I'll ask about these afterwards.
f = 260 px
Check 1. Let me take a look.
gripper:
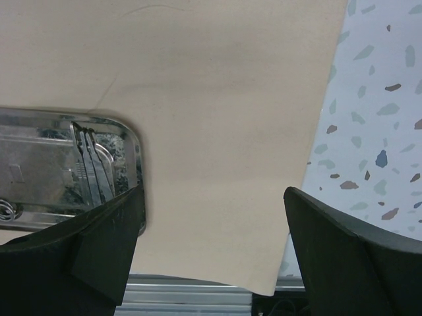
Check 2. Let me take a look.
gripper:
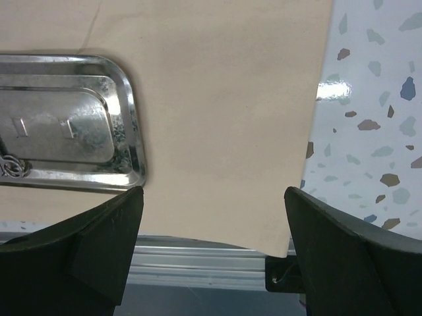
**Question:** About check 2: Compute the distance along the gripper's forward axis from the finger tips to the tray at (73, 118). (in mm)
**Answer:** 139 mm.

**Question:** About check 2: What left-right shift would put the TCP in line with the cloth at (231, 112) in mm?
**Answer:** Right: 16 mm.

